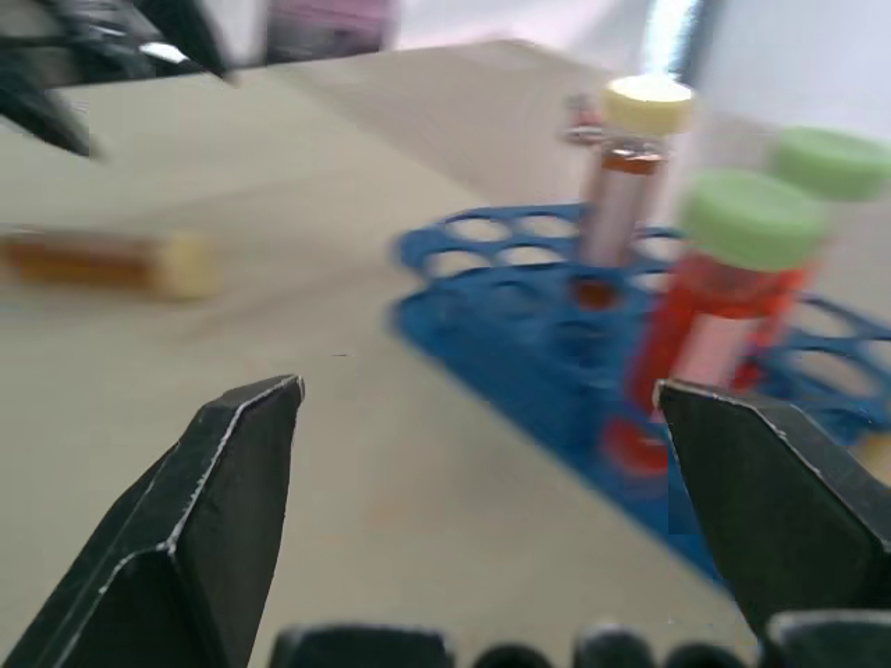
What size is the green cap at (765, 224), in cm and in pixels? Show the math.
Real size: about 3.7 cm
Edge pixels: (682, 204), (823, 239)
Apparent size = sqrt((823 - 682)^2 + (239 - 204)^2) = 145 px
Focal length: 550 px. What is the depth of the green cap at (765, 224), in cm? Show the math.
Depth = focal length * real size / apparent size = 550 * 3.7 / 145 = 14.0 cm
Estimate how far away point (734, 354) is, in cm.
17.1
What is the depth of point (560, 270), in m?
0.26
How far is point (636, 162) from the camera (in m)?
0.23
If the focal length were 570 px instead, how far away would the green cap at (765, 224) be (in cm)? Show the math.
Depth = focal length * real size / apparent size = 570 * 3.7 / 145 = 14.5 cm
